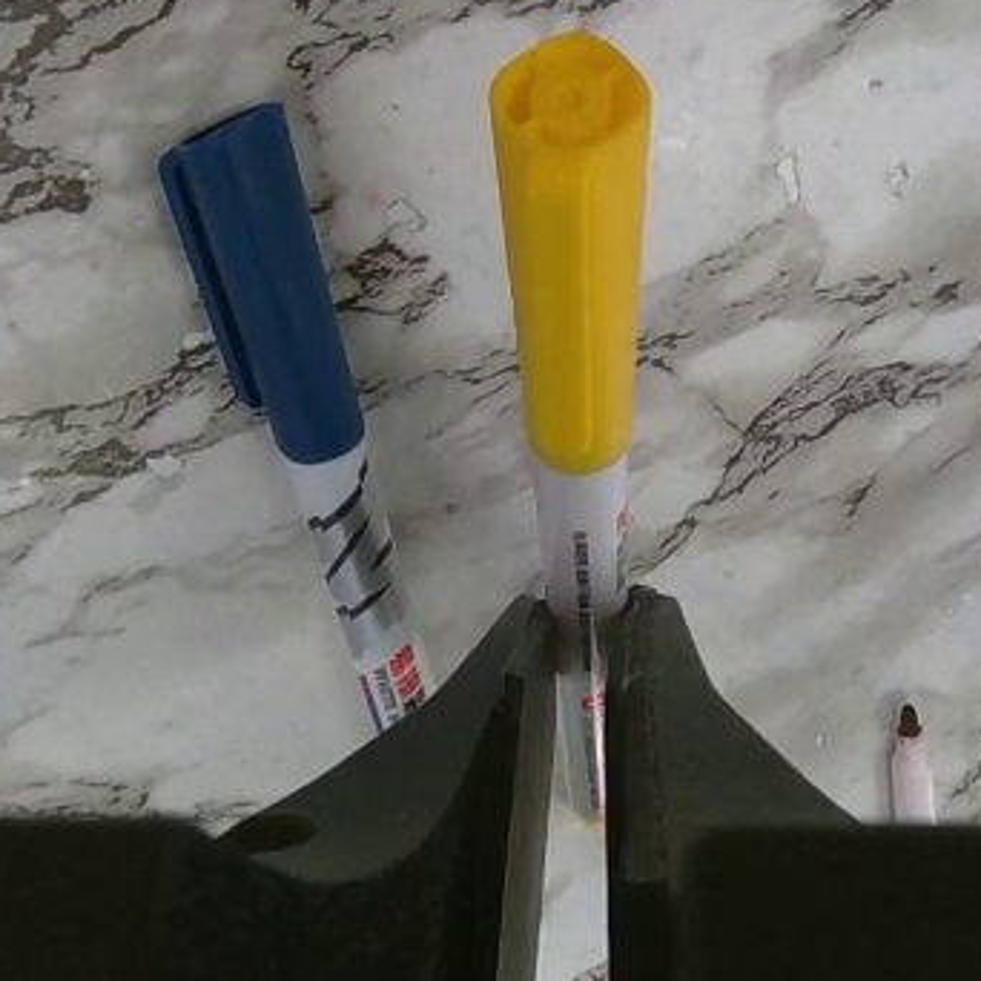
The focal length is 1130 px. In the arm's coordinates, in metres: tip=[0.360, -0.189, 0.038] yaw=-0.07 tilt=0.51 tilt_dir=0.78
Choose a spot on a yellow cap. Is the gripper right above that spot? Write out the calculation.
Yellow cap: at (569, 104)
Spot straight below the gripper: (587, 619)
Offset right in the picture: about -0.011 m
Offset up in the picture: about 0.071 m
Picture right, in the arm's axes = (cos(yaw), sin(yaw)) = (cos(-0.07), sin(-0.07)) = (0.998, -0.070)
Picture up, in the arm's axes = (-sin(yaw), cos(yaw)) = (0.070, 0.998)
Move = offset right * picture right + offset up * picture up = -0.011 * (0.998, -0.070) + 0.071 * (0.070, 0.998) = (-0.006, 0.072) m
New position = tip + move = (0.360, -0.189) + (-0.006, 0.072) = (0.354, -0.117) m
Length of the move = sqrt((-0.006)^2 + 0.072^2) = 0.072 m
Lined up (within 0.02 m)? 0.072 >= 0.02, so no
